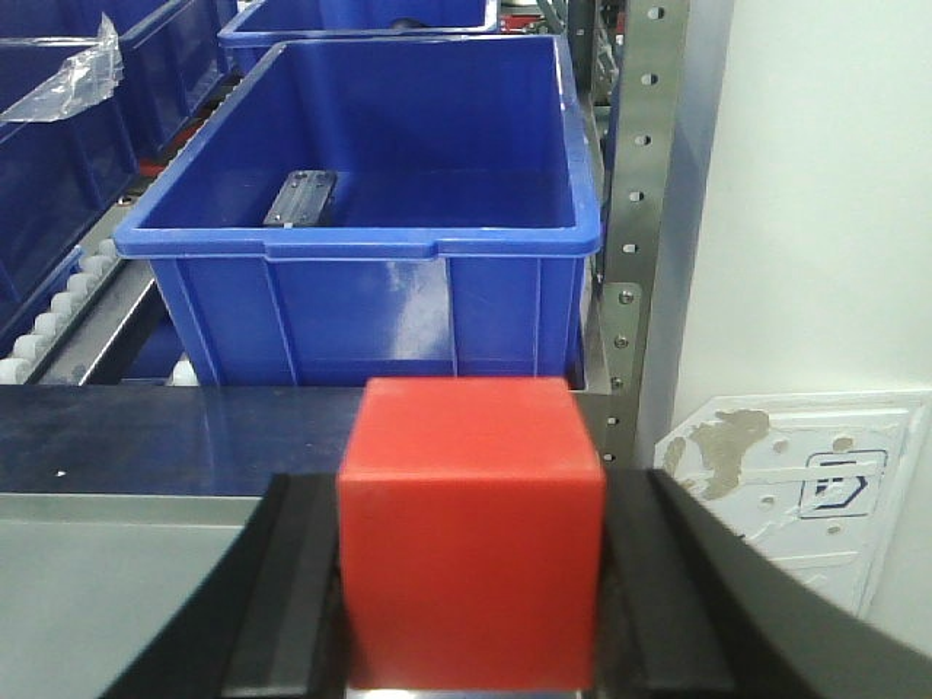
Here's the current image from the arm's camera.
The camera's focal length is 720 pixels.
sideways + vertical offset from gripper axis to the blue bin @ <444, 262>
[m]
Left by 0.010 m; down by 0.067 m
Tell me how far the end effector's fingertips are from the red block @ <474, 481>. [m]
0.030 m
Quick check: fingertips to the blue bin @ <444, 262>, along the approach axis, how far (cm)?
37.8 cm
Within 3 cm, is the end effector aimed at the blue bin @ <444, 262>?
No
